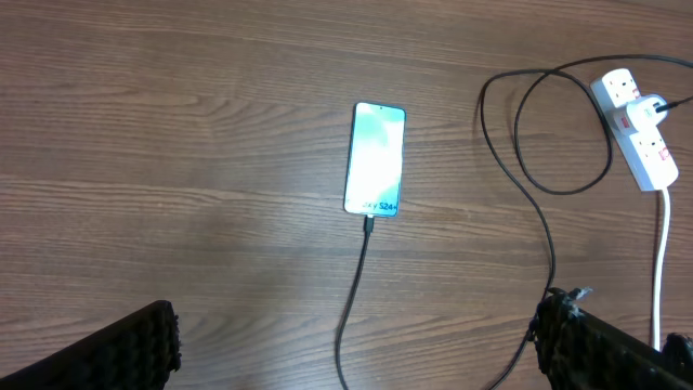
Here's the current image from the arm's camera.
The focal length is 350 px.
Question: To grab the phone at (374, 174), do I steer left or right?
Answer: The phone at (374, 174) lies to the gripper's right.

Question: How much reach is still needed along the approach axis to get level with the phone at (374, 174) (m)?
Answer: Measured along the approach axis, the fingertips are short of the phone at (374, 174) by 0.381 metres.

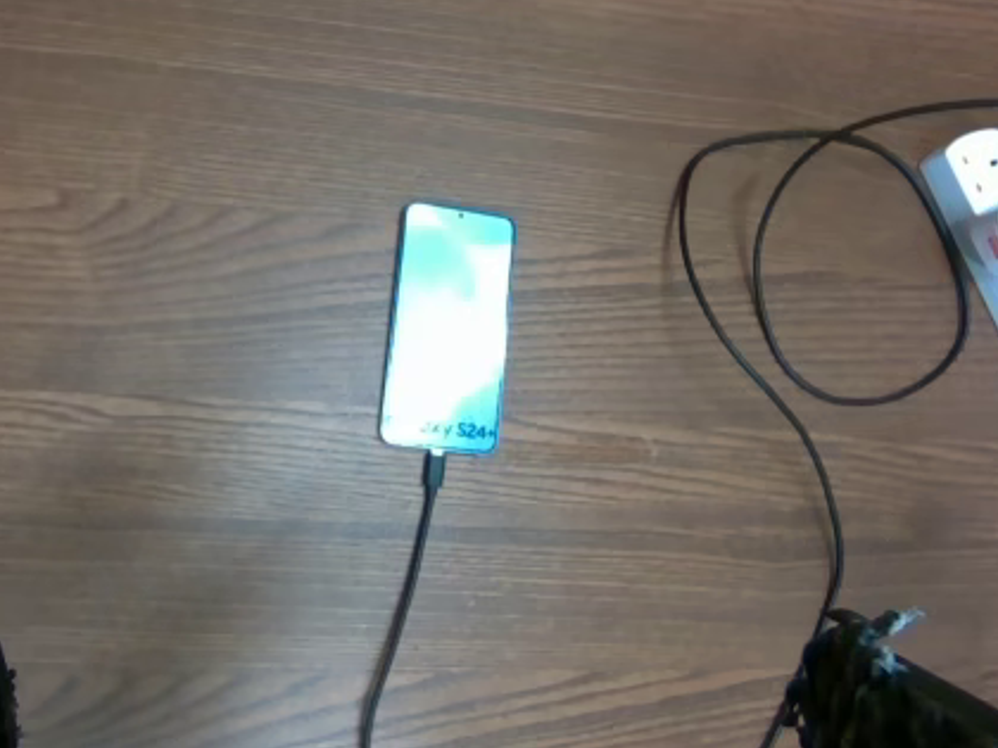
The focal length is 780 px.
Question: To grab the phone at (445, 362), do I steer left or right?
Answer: The phone at (445, 362) lies to the gripper's right.

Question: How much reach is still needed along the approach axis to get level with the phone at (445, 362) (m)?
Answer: Measured along the approach axis, the fingertips are short of the phone at (445, 362) by 0.381 metres.

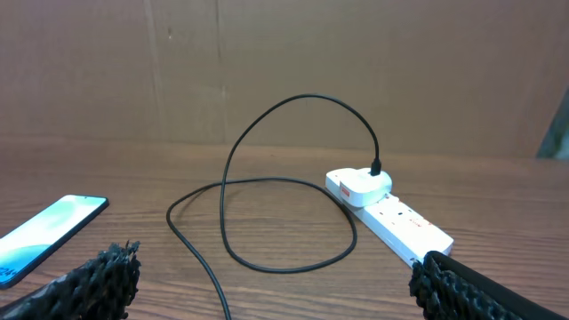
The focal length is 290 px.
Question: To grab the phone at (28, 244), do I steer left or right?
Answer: The phone at (28, 244) lies to the gripper's left.

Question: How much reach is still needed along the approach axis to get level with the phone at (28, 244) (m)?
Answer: Measured along the approach axis, the fingertips are short of the phone at (28, 244) by 0.195 metres.

